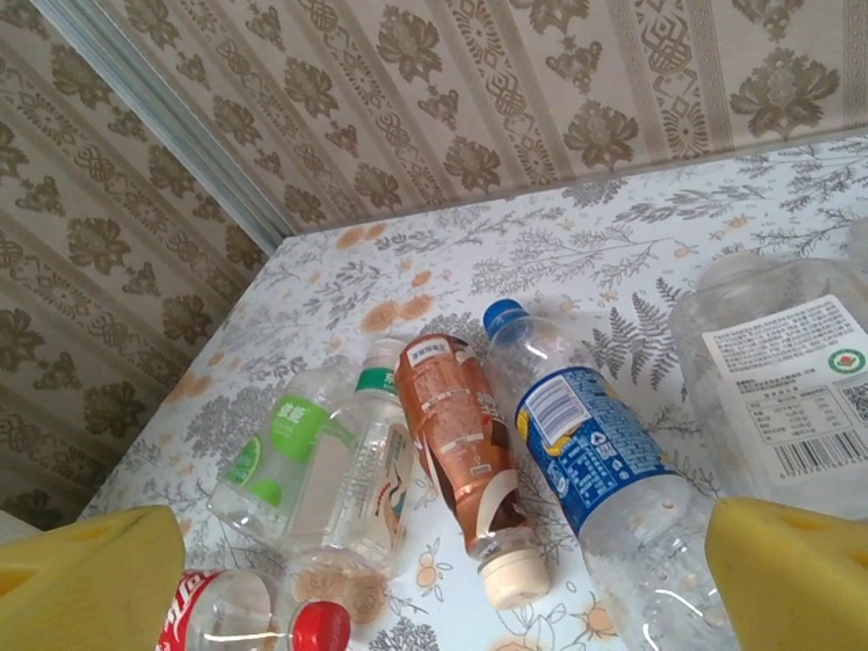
Query: If the arm must grab whichever item is horizontally nearer the left edge of the image, which does it take, the brown-labelled bottle seen at (461, 449) or the green-labelled bottle seen at (278, 455)?
Result: The green-labelled bottle.
Query: If a cursor moved straight across the picture from right to left, would it pass the green-labelled bottle seen at (278, 455) before the blue-labelled bottle seen at (583, 449)?
Result: No.
Query: Does the blue-labelled bottle seen at (583, 449) fall short of being as close to the camera as the green-labelled bottle seen at (278, 455)?
Result: No.
